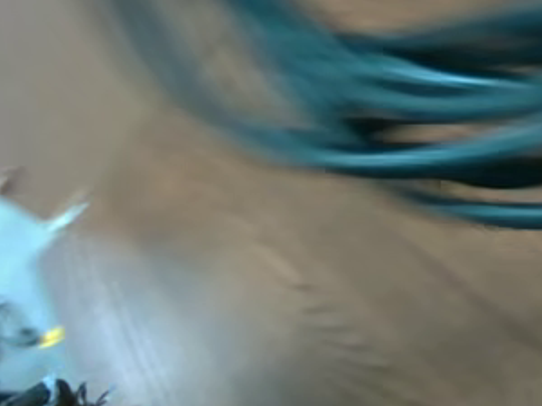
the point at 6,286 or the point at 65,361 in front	the point at 65,361
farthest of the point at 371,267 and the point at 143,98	the point at 143,98
